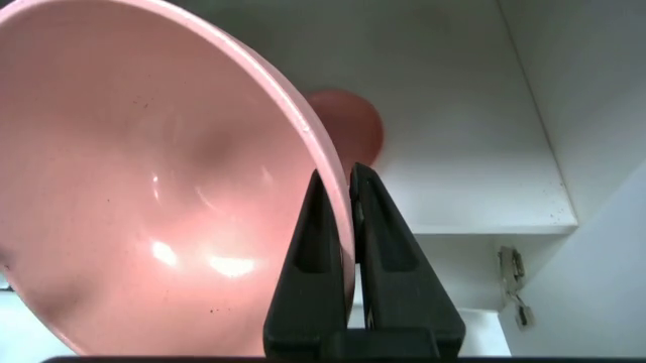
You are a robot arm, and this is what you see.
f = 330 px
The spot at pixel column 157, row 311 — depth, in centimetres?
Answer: 14.4
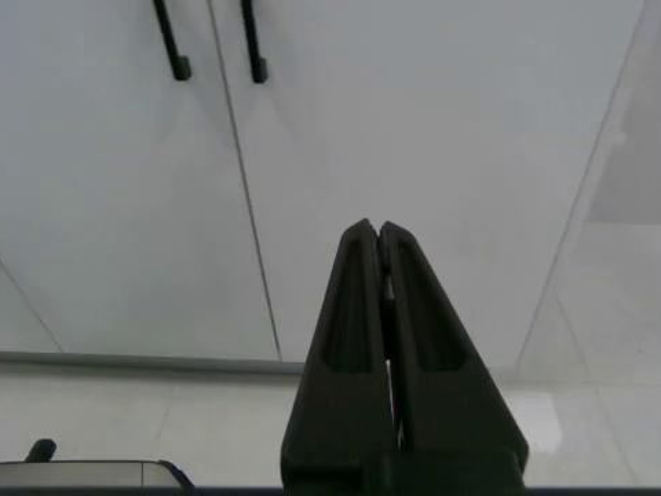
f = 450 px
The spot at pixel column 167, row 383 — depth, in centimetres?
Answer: 83.5
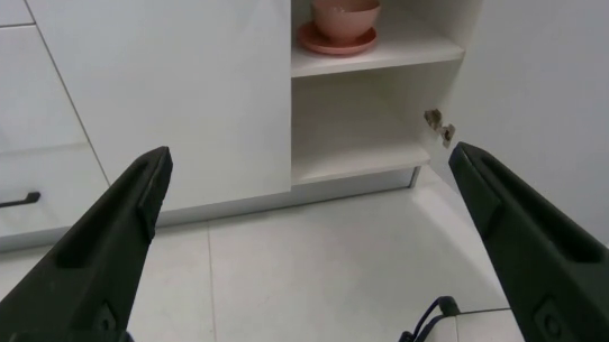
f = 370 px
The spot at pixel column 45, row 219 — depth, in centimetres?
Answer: 75.1
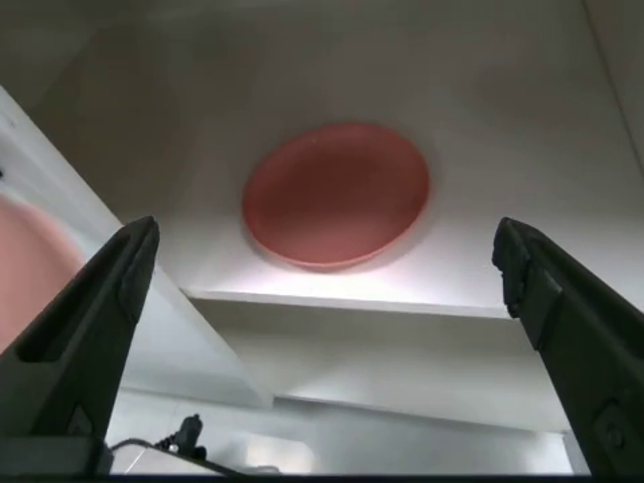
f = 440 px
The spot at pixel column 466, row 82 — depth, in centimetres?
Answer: 42.4
